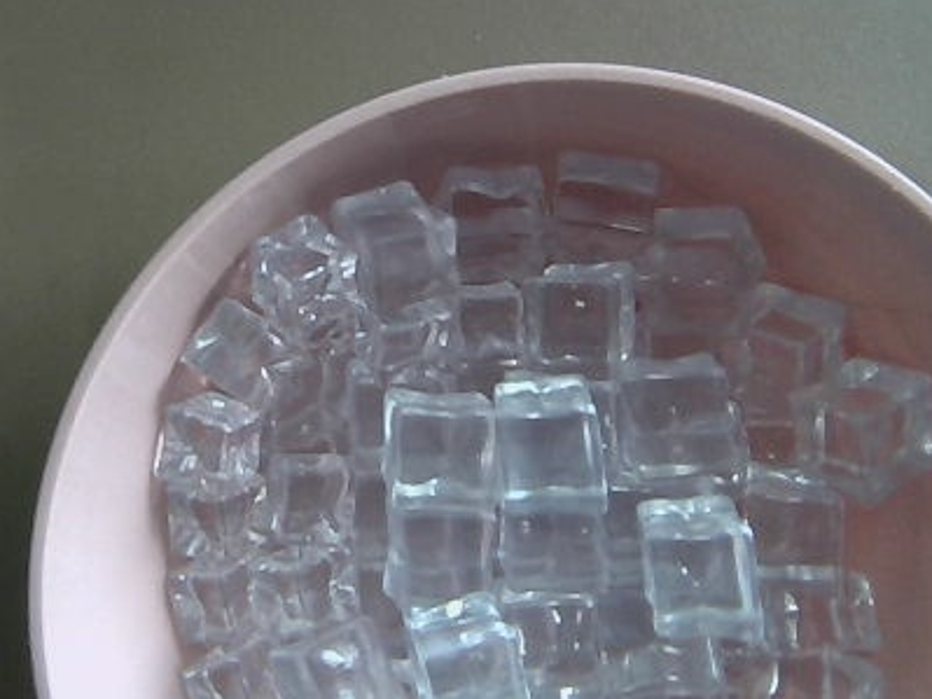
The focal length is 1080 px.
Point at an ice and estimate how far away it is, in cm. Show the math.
Location: (865, 431)
Edge pixels: (860, 360), (873, 504)
Size in pixels = sqrt((873 - 860)**2 + (504 - 360)**2) = 145 px
Real size ~ 3.2 cm
Distance from the camera = focal length * real size / size in pixels = 1080 * 3.2 / 145 = 23.8 cm
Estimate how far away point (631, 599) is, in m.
0.239
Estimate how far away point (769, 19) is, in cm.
29.8
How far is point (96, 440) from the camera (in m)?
0.219
